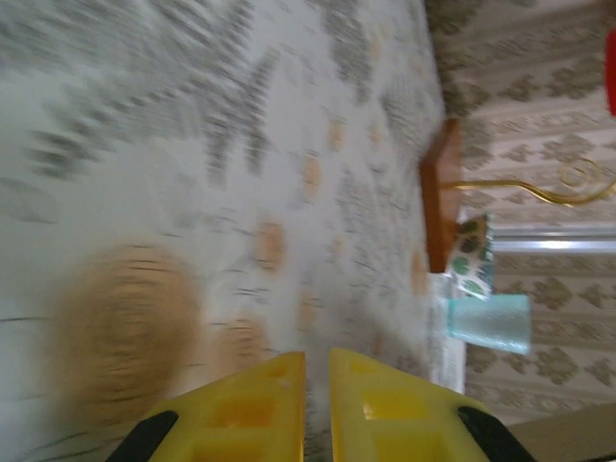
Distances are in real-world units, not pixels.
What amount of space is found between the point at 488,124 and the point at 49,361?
0.602 metres

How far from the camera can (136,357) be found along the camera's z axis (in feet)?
0.275

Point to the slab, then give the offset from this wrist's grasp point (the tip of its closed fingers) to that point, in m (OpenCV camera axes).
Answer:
[441, 207], offset (0.125, -0.058, 0.272)

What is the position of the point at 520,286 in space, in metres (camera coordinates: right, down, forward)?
(0.442, 0.116, 0.788)

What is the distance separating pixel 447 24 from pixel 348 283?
0.368m

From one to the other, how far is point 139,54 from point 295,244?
84 millimetres

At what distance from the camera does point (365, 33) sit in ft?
0.741

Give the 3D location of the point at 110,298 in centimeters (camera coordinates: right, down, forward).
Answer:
(-4.2, 1.4, 7.9)

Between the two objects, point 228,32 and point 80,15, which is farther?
point 228,32

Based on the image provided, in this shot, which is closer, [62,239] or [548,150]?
[62,239]

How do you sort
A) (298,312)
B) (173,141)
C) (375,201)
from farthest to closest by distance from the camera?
(375,201)
(298,312)
(173,141)

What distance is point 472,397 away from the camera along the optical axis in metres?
0.066

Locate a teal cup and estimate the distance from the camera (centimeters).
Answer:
(489, 322), 48.4 centimeters

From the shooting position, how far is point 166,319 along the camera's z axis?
0.092 metres

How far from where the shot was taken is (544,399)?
0.683 metres

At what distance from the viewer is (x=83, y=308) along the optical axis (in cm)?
7.3

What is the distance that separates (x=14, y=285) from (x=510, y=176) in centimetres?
71.9

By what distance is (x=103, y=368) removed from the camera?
0.077m

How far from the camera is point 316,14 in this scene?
0.547 feet
